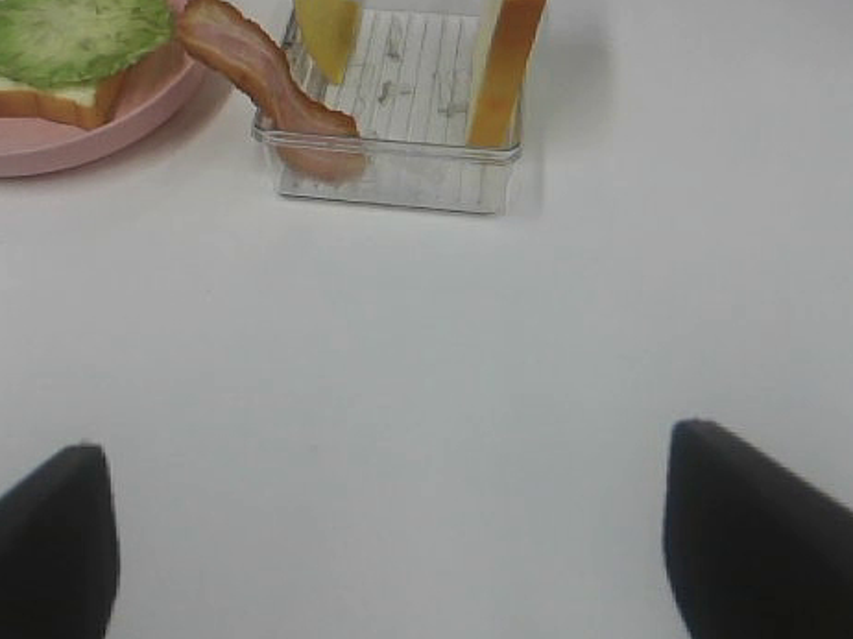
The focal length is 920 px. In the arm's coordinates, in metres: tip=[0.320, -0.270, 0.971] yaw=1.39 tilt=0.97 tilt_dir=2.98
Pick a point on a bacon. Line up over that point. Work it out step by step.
Bacon: pixel (218, 36)
Spot straight below the gripper: below the picture
Offset right in the picture: about -0.073 m
Offset up in the picture: about 0.300 m
Picture right, in the arm's axes = (cos(yaw), sin(yaw)) = (cos(1.39), sin(1.39)) = (0.180, 0.984)
Picture up, in the arm's axes = (-sin(yaw), cos(yaw)) = (-0.984, 0.180)
Move = offset right * picture right + offset up * picture up = -0.073 * (0.180, 0.984) + 0.300 * (-0.984, 0.180) = (-0.308, -0.018) m
Goal = tip + move = (0.320, -0.270) + (-0.308, -0.018) = (0.012, -0.288) m
Length of the move = sqrt((-0.308)^2 + (-0.018)^2) = 0.309 m
Already lined up (within 0.02 m)? 0.309 >= 0.02, so no
